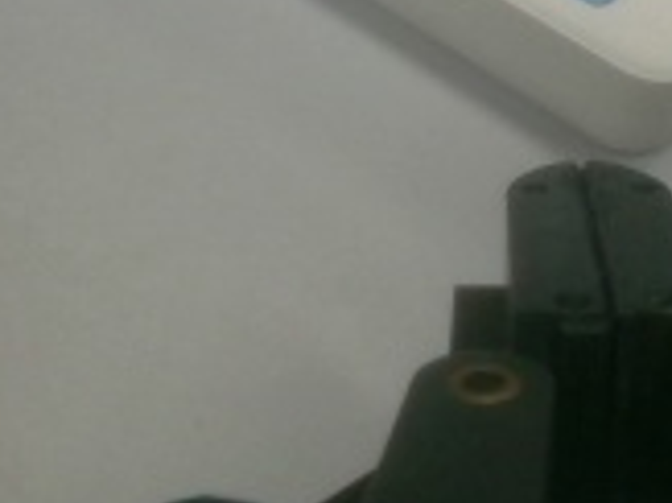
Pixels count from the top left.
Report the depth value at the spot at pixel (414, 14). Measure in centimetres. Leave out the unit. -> 20
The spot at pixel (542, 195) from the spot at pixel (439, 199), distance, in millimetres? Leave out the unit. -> 79
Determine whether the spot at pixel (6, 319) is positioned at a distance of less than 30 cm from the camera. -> Yes
